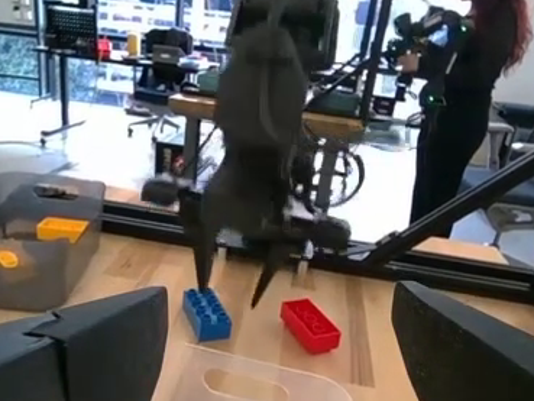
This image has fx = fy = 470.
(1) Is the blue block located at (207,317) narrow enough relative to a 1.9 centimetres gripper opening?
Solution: no
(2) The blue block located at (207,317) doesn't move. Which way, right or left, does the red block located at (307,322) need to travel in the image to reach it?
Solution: left
